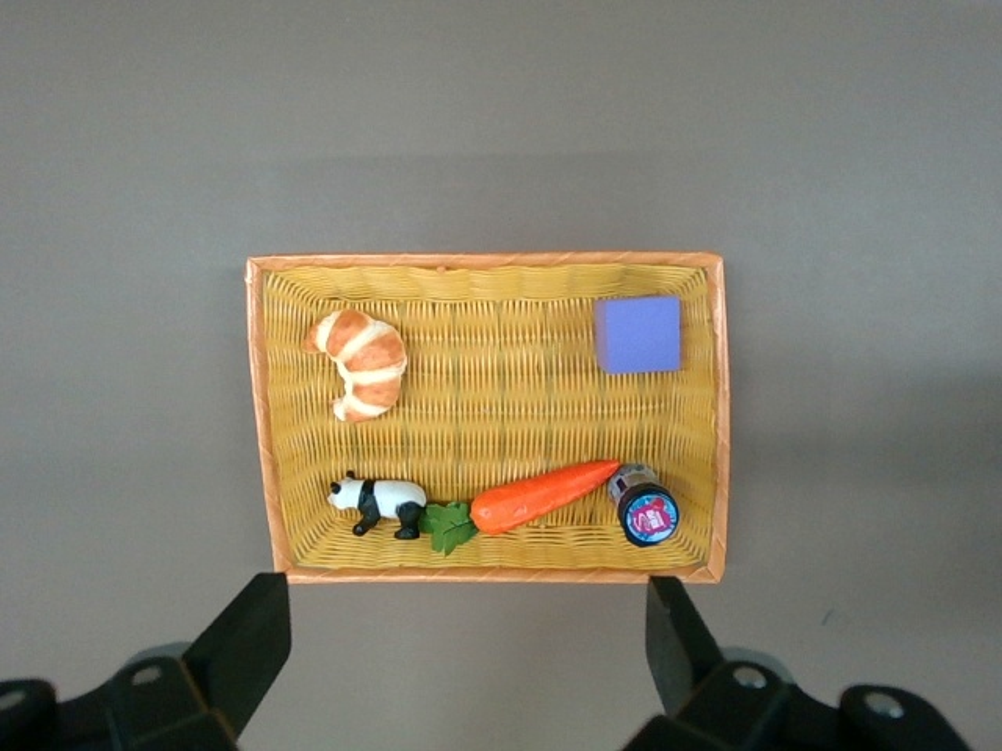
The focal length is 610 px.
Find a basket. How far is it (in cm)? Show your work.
Location: (509, 399)
Edge pixels: (258, 418), (729, 416)
Span in pixels = sqrt((729 - 258)^2 + (418 - 416)^2) = 471 px
True span: about 39.8 cm
Distance = focal length * true span / span in pixels = 610 * 39.8 / 471 = 51.5 cm
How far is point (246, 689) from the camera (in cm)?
12.7
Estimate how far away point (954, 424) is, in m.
0.58
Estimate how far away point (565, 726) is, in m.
0.62
